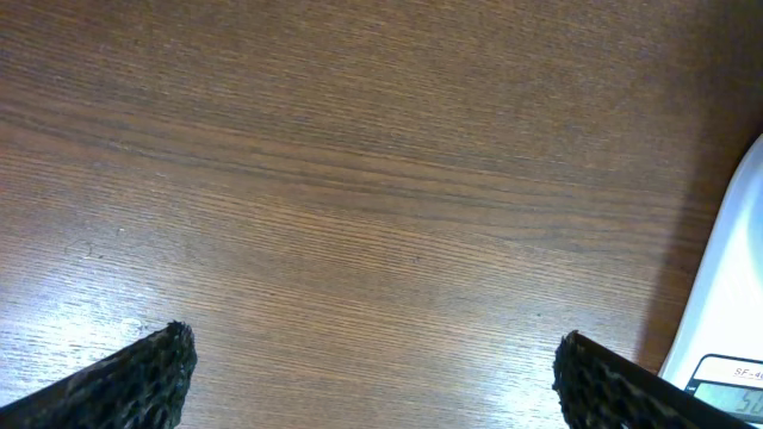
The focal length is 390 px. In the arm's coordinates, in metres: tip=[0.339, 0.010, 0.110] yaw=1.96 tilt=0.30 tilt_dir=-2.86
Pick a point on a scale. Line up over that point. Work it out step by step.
Scale: at (713, 362)
Going straight down, the gripper lands at: (373, 243)
Error right in the image ~ 0.189 m
Error up in the image ~ -0.063 m
Image right, in the arm's axes = (cos(yaw), sin(yaw)) = (cos(1.96), sin(1.96)) = (-0.379, 0.925)
Image up, in the arm's axes = (-sin(yaw), cos(yaw)) = (-0.925, -0.379)
Move = error right * image right + error up * image up = 0.189 * (-0.379, 0.925) + (-0.063) * (-0.925, -0.379) = (-0.013, 0.199) m
New position = tip + move = (0.339, 0.010) + (-0.013, 0.199) = (0.326, 0.209) m
Distance to move = sqrt((-0.013)**2 + 0.199**2) = 0.199 m
Already lined up (within 0.02 m)? 0.199 >= 0.02, so no
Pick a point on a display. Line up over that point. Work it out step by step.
Display: at (734, 399)
Going straight down, the gripper lands at: (373, 243)
Error right in the image ~ 0.208 m
Error up in the image ~ -0.089 m
Image right, in the arm's axes = (cos(yaw), sin(yaw)) = (cos(1.96), sin(1.96)) = (-0.379, 0.925)
Image up, in the arm's axes = (-sin(yaw), cos(yaw)) = (-0.925, -0.379)
Move = error right * image right + error up * image up = 0.208 * (-0.379, 0.925) + (-0.089) * (-0.925, -0.379) = (0.003, 0.226) m
New position = tip + move = (0.339, 0.010) + (0.003, 0.226) = (0.342, 0.236) m
Distance to move = sqrt(0.003**2 + 0.226**2) = 0.226 m
Already lined up (within 0.02 m)? 0.226 >= 0.02, so no
